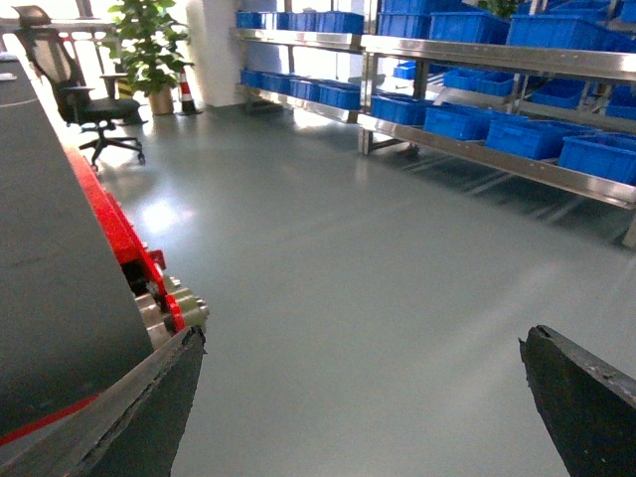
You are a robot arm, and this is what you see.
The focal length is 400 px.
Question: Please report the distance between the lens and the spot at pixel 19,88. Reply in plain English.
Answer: The spot at pixel 19,88 lies at roughly 1.59 m from the camera.

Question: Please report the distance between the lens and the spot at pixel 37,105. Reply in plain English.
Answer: The spot at pixel 37,105 lies at roughly 1.31 m from the camera.

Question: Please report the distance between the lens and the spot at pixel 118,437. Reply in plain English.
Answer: The spot at pixel 118,437 lies at roughly 0.07 m from the camera.

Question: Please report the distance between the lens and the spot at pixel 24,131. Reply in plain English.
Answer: The spot at pixel 24,131 lies at roughly 1.06 m from the camera.

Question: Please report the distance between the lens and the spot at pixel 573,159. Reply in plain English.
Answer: The spot at pixel 573,159 lies at roughly 2.06 m from the camera.

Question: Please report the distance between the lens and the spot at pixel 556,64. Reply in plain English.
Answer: The spot at pixel 556,64 lies at roughly 1.94 m from the camera.

